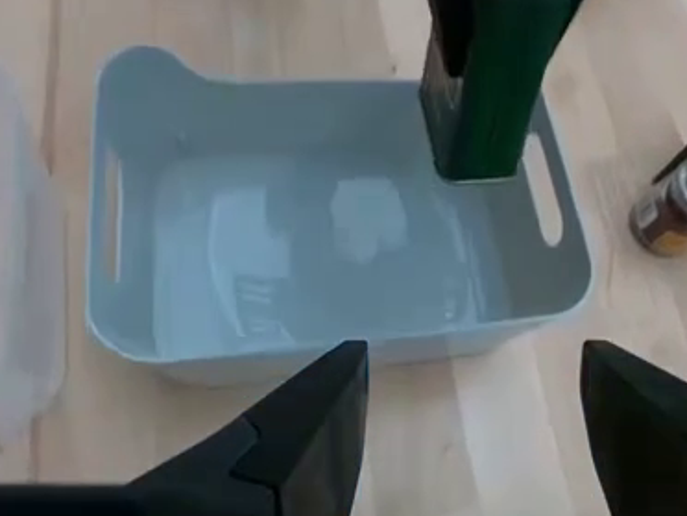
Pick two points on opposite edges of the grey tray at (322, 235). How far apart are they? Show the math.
Actual span ≈ 20.1 cm
Edge pixels: (90, 207), (588, 243)
Span in pixels = sqrt((588 - 90)^2 + (243 - 207)^2) = 499 px
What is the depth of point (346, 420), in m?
0.086
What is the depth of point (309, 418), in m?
0.073
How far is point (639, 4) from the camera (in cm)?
44.2
